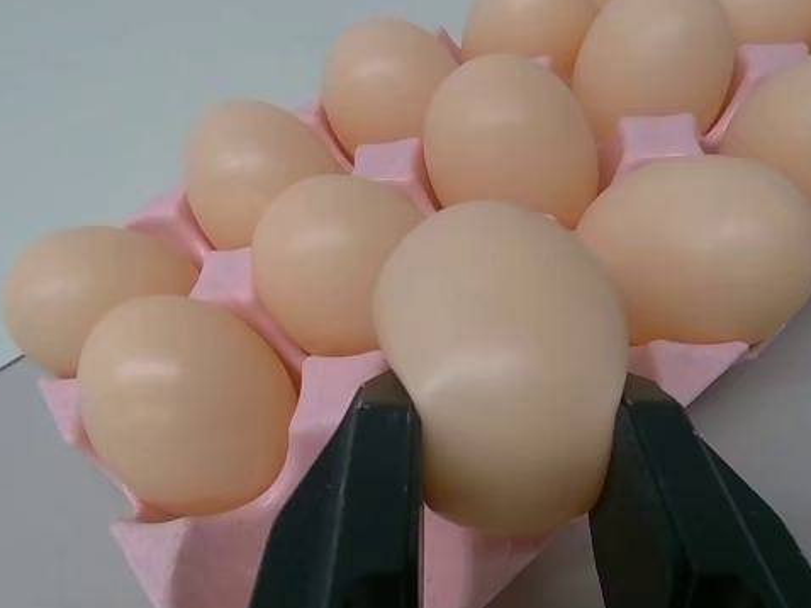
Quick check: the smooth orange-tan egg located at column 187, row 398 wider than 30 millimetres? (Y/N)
Y
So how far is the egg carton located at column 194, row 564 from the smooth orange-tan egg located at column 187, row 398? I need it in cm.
2.9 centimetres
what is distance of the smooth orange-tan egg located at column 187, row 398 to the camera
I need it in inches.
4.8 inches
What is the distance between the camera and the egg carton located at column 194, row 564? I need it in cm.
11.5 centimetres
